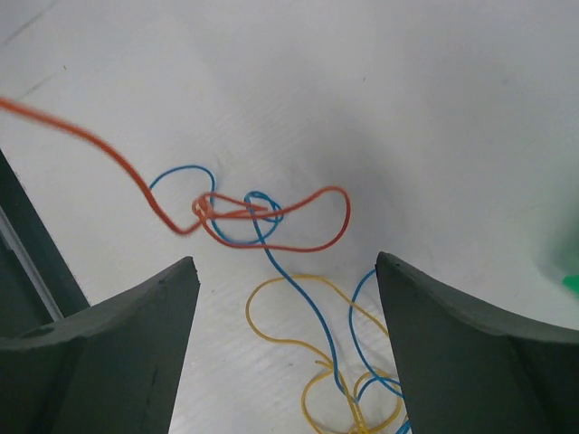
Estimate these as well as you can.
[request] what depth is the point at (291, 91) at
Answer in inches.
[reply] approximately 8.8in
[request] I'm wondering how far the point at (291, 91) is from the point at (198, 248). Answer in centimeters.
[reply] approximately 11.8cm
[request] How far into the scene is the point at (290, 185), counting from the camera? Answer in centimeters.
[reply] approximately 22.5cm
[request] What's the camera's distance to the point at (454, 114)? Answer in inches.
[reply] approximately 8.4in
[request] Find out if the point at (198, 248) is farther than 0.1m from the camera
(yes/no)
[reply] yes
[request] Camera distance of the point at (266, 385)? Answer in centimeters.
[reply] approximately 22.9cm
